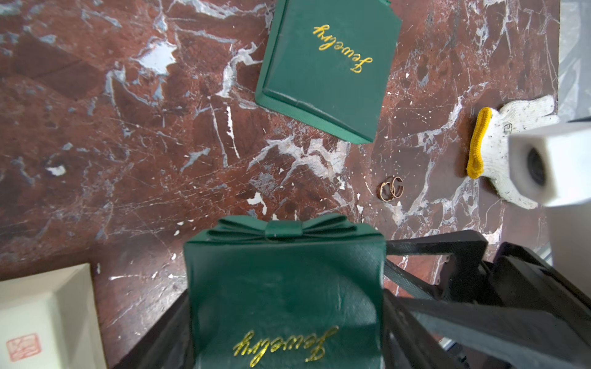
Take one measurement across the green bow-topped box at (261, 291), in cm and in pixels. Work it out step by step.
Real size ≈ 8.0 cm
Edges: (188, 291), (381, 291)
Size in pixels = 381 - 188 = 193 px
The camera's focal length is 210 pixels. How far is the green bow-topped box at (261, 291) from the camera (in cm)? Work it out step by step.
Depth = focal length * real size / size in pixels = 210 * 8.0 / 193 = 8.7 cm
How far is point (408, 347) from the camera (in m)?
0.072
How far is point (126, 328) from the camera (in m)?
0.127
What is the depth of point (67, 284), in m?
0.096
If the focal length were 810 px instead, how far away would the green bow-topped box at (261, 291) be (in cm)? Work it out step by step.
Depth = focal length * real size / size in pixels = 810 * 8.0 / 193 = 33.6 cm
